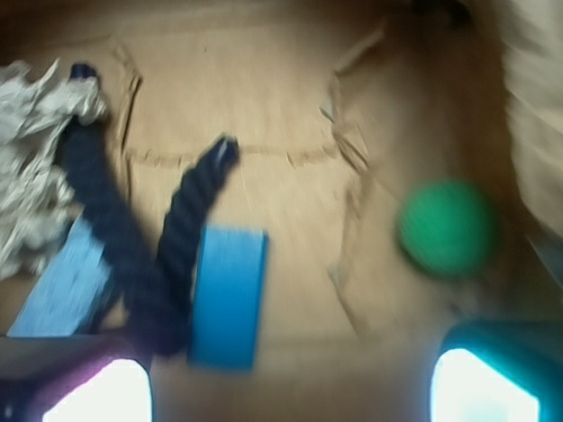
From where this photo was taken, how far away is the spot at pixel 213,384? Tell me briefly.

About 15.8 centimeters.

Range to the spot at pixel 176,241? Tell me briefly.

Approximately 15.5 centimeters.

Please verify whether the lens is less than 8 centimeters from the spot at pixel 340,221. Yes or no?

No.

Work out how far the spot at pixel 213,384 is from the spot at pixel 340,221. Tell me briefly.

Best guess: 9.2 centimeters.

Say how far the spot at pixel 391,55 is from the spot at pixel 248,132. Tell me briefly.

I'd say 7.8 centimeters.

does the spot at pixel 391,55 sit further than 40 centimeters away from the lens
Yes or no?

No.

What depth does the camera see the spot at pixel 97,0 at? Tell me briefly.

17.3 centimeters, roughly.

